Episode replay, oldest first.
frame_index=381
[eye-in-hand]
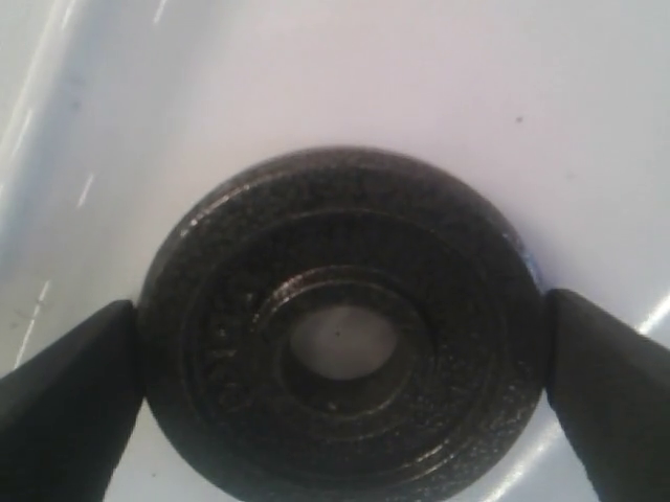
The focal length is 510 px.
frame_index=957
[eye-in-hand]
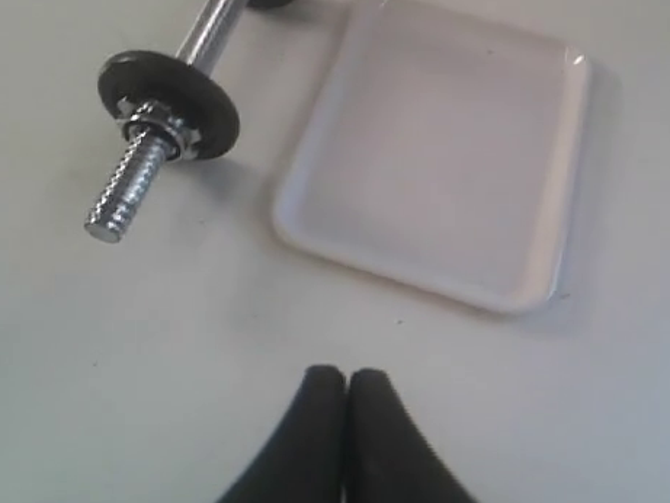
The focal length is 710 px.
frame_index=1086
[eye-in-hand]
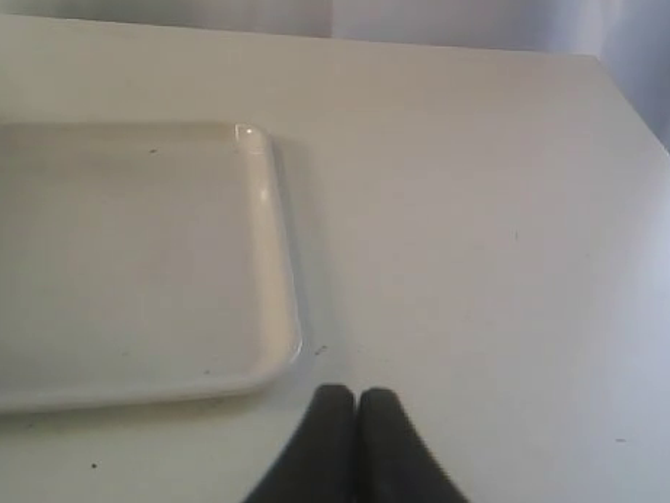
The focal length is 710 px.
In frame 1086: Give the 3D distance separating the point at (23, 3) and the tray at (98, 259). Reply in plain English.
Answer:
The Euclidean distance from the point at (23, 3) to the tray at (98, 259) measures 17 inches.
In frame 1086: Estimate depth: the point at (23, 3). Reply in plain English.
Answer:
From where the picture was taken, the point at (23, 3) is about 28 inches away.
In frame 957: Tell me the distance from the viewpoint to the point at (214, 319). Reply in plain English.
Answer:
The depth of the point at (214, 319) is 18 inches.
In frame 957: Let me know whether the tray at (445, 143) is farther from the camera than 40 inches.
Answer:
Nope.
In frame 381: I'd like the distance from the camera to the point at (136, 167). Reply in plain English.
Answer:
Along the camera's viewing axis, the point at (136, 167) is 4 inches out.
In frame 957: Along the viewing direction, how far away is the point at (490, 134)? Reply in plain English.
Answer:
The depth of the point at (490, 134) is 22 inches.
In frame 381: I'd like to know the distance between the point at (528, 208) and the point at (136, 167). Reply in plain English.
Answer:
The distance of the point at (528, 208) from the point at (136, 167) is about 3 inches.
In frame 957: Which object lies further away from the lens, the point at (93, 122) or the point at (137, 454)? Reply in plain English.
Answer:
Between the point at (93, 122) and the point at (137, 454), the one lying at greater depth is the point at (93, 122).
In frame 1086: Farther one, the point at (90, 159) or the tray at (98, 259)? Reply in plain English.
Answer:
Checking the point at (90, 159) against the tray at (98, 259), the farther from the camera turns out to be the point at (90, 159).
